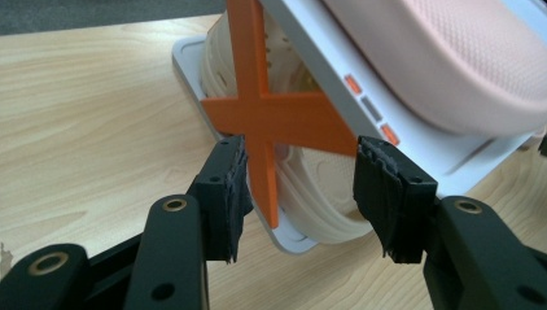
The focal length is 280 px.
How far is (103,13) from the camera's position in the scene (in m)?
1.098

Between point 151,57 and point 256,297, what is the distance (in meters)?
0.262

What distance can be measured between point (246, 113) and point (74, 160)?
0.507 ft

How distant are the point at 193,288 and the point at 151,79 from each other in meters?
0.285

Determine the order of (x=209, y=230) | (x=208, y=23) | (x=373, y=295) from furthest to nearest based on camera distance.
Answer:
(x=208, y=23)
(x=373, y=295)
(x=209, y=230)

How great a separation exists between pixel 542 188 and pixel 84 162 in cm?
57.3

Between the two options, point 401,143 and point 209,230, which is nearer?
point 209,230

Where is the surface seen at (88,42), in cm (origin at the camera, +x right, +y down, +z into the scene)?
(-19.2, -11.7, 28.8)

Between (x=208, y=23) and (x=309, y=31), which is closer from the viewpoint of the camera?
(x=309, y=31)

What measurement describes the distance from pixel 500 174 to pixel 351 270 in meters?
0.287

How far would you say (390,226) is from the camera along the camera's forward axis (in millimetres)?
80

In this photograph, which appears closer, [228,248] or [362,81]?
[228,248]

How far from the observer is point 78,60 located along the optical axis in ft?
0.903

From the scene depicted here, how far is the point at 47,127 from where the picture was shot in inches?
9.38

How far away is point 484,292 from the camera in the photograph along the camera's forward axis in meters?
0.050

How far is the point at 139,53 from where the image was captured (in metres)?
0.299

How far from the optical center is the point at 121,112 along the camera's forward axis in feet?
0.868

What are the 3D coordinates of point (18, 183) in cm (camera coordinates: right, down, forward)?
(-19.6, 2.2, 21.4)

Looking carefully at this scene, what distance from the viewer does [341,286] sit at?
25.4 cm

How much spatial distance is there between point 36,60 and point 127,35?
0.088m

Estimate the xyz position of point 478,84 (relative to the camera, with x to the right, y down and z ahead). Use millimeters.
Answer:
(82, -28, 111)

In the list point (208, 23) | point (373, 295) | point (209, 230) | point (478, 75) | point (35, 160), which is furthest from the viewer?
point (208, 23)

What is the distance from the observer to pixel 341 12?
5.07 inches
